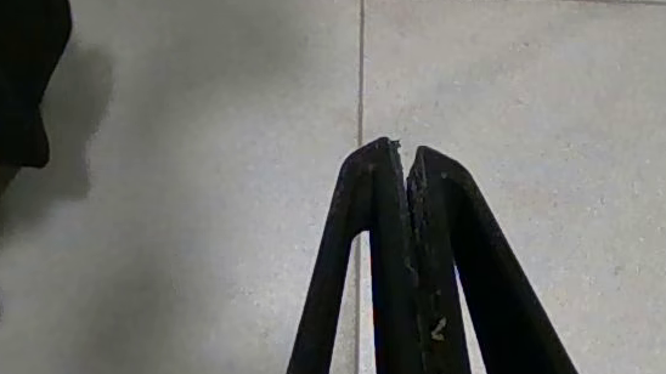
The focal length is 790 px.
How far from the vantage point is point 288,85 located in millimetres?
707

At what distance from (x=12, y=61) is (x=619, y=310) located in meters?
0.51

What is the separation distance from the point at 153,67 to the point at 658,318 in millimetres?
493

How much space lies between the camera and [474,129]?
701 mm

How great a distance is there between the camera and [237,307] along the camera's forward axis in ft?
2.14

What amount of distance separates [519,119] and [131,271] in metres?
0.36

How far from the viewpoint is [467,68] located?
28.26 inches

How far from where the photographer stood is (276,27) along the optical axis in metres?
0.72

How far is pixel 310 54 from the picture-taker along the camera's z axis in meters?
0.72

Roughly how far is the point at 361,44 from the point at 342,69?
0.03m

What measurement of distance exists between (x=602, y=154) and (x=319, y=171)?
25.5 centimetres

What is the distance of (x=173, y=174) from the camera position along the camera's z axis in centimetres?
68.0

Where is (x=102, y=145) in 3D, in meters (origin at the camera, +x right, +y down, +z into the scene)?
(-0.203, -0.036, 0.685)

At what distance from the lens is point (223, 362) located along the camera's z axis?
0.64 metres

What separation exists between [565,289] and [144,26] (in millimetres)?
444

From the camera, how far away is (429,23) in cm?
72.9

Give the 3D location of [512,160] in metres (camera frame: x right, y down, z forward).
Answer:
(0.158, -0.022, 0.695)

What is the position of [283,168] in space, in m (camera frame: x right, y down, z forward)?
(-0.044, -0.016, 0.685)
